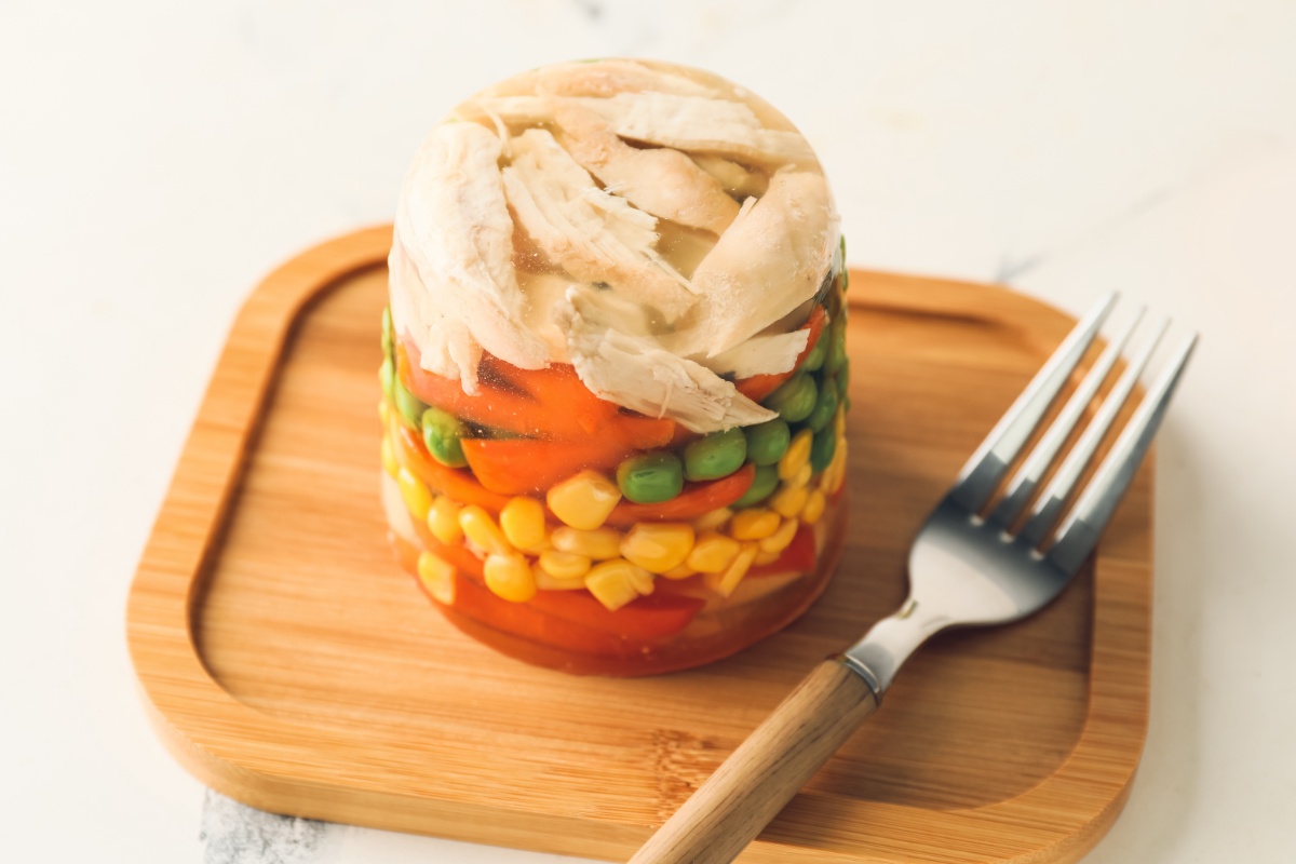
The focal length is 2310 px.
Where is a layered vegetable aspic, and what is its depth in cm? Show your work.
Location: (613, 370)
Opposite edges: (613, 59), (618, 671)
Size in pixels = √((618 − 613)² + (671 − 59)²) = 612 px
Physical size ≈ 9.9 cm
Distance = focal length × physical size / size in pixels = 2310 × 9.9 / 612 = 37.4 cm
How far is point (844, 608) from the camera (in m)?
0.413
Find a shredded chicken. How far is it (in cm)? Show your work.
Location: (615, 239)
Opposite edges: (396, 219), (832, 254)
Size in pixels = √((832 − 396)² + (254 − 219)²) = 437 px
Physical size ≈ 7.0 cm
Distance = focal length × physical size / size in pixels = 2310 × 7.0 / 437 = 37.0 cm
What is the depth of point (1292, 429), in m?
0.466
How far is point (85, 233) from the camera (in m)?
0.510
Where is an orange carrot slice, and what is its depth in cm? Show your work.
Location: (687, 500)
Opposite edges: (608, 524), (754, 475)
Size in pixels = √((754 − 608)² + (524 − 475)²) = 154 px
Physical size ≈ 2.5 cm
Distance = focal length × physical size / size in pixels = 2310 × 2.5 / 154 = 37.5 cm
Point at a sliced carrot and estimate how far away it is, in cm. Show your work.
Location: (532, 403)
Opposite edges: (397, 369), (673, 434)
Size in pixels = √((673 − 397)² + (434 − 369)²) = 284 px
Physical size ≈ 4.5 cm
Distance = focal length × physical size / size in pixels = 2310 × 4.5 / 284 = 36.6 cm
